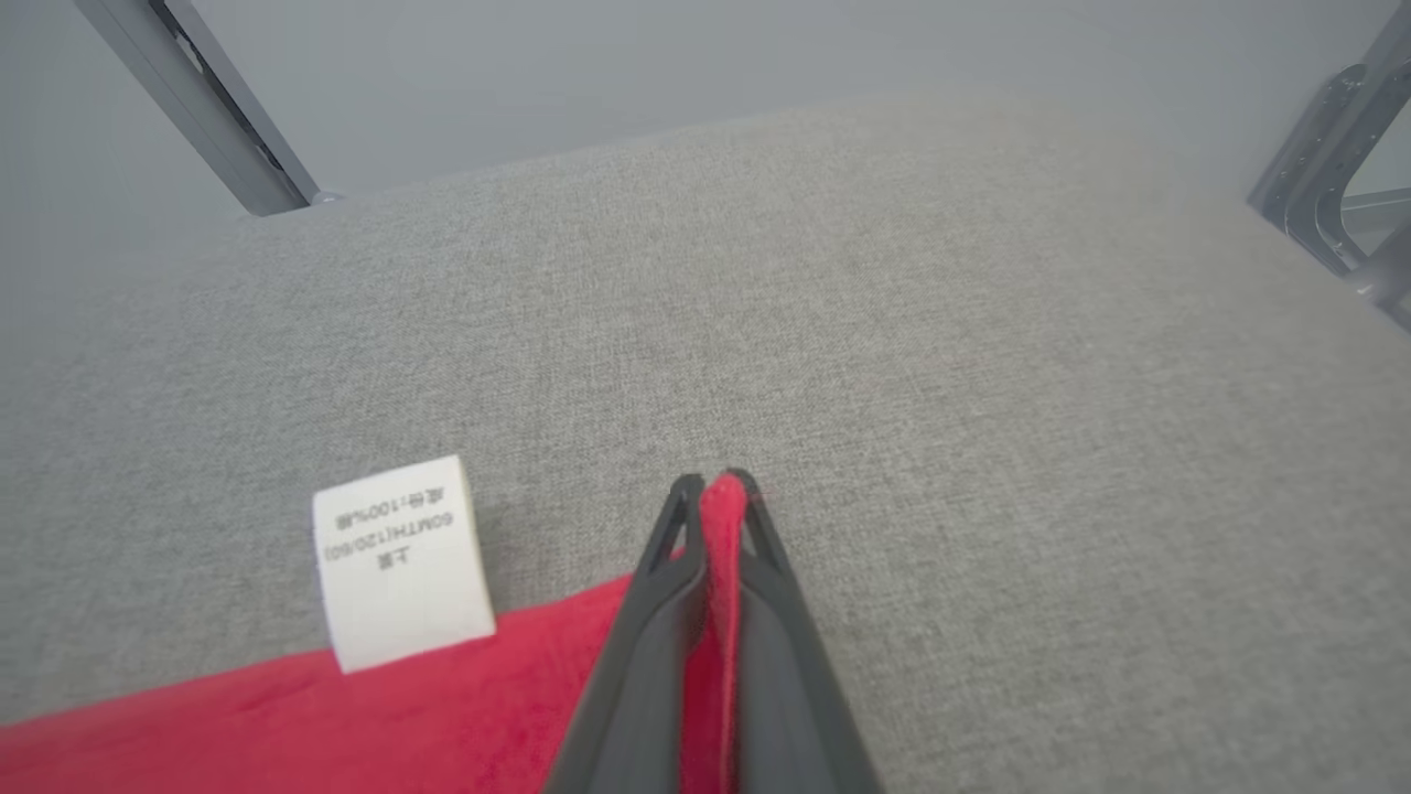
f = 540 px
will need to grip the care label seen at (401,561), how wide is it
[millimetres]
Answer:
25 millimetres
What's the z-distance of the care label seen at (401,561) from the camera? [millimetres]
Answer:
89 millimetres
